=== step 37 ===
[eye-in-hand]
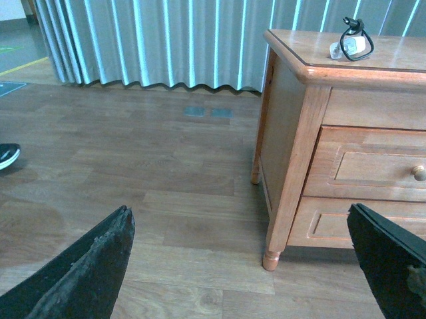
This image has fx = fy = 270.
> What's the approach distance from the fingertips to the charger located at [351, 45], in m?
The charger located at [351, 45] is 0.344 m ahead.
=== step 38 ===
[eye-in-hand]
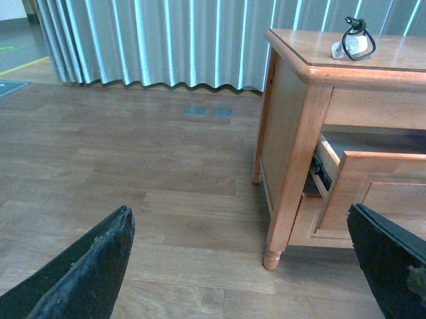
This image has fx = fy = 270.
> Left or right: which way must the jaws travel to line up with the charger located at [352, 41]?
Right.
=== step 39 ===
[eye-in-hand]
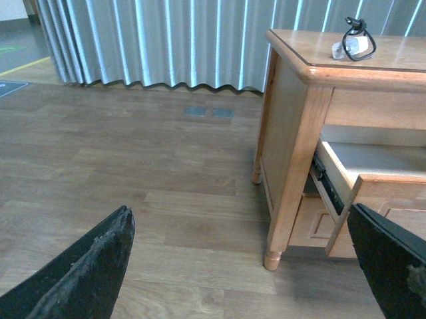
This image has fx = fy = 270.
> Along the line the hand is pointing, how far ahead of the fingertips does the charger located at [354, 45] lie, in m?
Around 0.343 m to go.
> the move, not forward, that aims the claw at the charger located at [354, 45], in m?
You'd go 0.199 m to the right and 0.025 m up.
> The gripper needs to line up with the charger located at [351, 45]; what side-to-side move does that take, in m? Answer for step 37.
0.194 m to the right to line up with the charger located at [351, 45].
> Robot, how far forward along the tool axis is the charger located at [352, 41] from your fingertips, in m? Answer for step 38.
It's 0.346 m.
